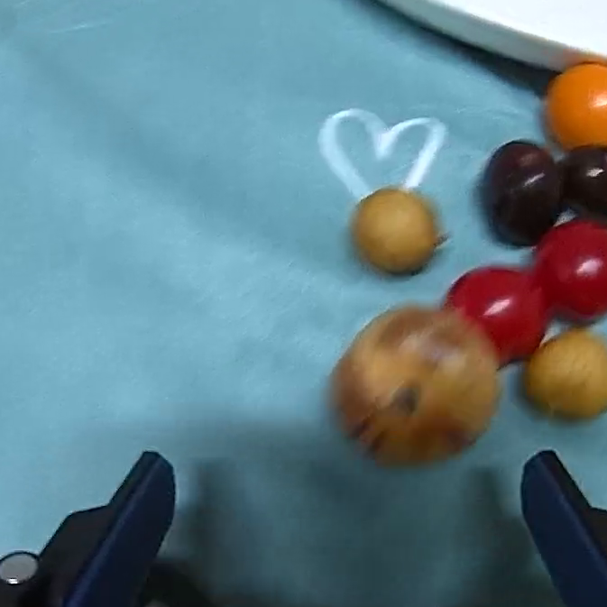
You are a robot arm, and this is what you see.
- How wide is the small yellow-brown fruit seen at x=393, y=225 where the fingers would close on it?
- 2.6 cm.
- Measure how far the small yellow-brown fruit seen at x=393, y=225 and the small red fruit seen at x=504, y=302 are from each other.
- 3.8 cm.
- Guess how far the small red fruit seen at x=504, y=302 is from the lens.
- 14.3 cm.
